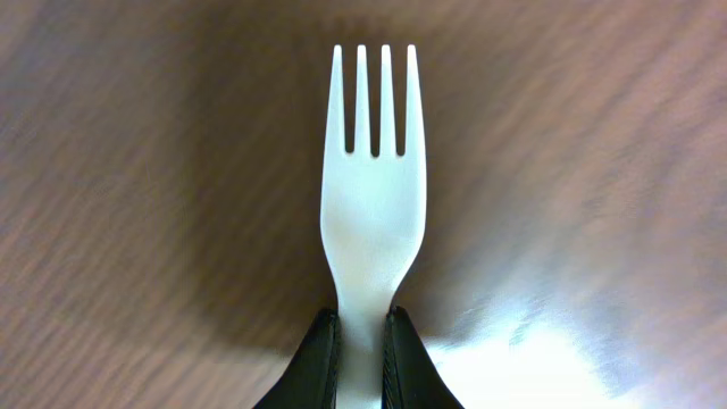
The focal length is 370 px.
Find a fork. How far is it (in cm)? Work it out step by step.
Pixel: (375, 185)
Edges: (320, 227), (424, 227)
Size in the image = 424 − 320 = 104 px
Actual size ≈ 2.5 cm
Distance = focal length × actual size ÷ size in the image = 370 × 2.5 ÷ 104 = 8.9 cm
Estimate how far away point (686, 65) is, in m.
0.08
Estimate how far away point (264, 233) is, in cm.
9.8
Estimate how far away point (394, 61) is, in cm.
8.9
